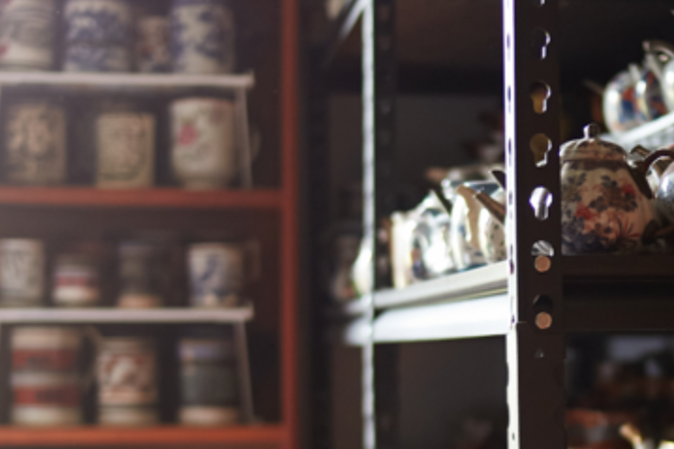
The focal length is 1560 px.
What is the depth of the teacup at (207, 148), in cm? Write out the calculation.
Edge pixels: (201, 96), (201, 188)
True size ≈ 16.4 cm
Size in the image = 188 − 96 = 92 px
Depth = focal length × true size ÷ size in the image = 1560 × 16.4 ÷ 92 = 278.1 cm
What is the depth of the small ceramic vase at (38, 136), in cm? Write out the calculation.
Edge pixels: (34, 97), (34, 185)
True size ≈ 15.3 cm
Size in the image = 185 − 97 = 88 px
Depth = focal length × true size ÷ size in the image = 1560 × 15.3 ÷ 88 = 271.2 cm
